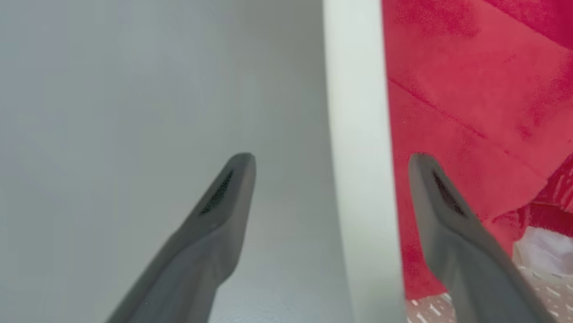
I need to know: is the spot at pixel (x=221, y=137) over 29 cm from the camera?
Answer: no
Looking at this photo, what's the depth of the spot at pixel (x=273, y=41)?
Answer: 20.5 cm
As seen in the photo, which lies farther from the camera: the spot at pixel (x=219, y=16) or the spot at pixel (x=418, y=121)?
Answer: the spot at pixel (x=219, y=16)
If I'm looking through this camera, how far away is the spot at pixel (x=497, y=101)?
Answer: 12.3 cm
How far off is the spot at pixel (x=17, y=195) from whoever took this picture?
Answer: 21.0 cm
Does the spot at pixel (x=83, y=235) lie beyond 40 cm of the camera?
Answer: no
